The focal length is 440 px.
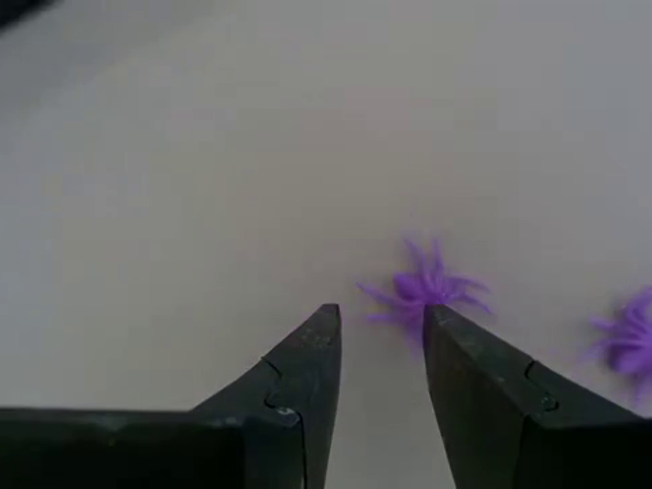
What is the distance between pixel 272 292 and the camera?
0.382 ft

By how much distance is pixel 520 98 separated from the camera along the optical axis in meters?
0.119

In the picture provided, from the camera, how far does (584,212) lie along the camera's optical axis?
0.376 feet

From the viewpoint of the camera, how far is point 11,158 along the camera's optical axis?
12.5 centimetres

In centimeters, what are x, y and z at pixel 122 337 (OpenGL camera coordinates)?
(-5.4, -2.5, -11.7)

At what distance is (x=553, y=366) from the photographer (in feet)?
0.363

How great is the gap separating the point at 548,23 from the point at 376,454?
0.408 ft

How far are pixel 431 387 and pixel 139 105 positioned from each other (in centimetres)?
10.8

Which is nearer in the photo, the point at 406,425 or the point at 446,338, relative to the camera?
the point at 446,338

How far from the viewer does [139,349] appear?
117 millimetres

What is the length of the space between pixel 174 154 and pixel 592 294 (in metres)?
0.118

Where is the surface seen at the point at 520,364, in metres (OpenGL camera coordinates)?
(0.032, -0.020, -0.072)

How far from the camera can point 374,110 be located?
121 mm

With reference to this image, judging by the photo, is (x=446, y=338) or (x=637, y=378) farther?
(x=637, y=378)

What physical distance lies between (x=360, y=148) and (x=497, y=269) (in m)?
0.048

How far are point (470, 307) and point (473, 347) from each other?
1.42 inches

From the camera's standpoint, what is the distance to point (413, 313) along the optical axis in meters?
0.114

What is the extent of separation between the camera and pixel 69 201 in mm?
122

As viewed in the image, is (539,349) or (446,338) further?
(539,349)

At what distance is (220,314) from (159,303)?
0.017m

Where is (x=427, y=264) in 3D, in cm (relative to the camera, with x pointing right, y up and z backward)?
(2.6, -0.5, -11.5)
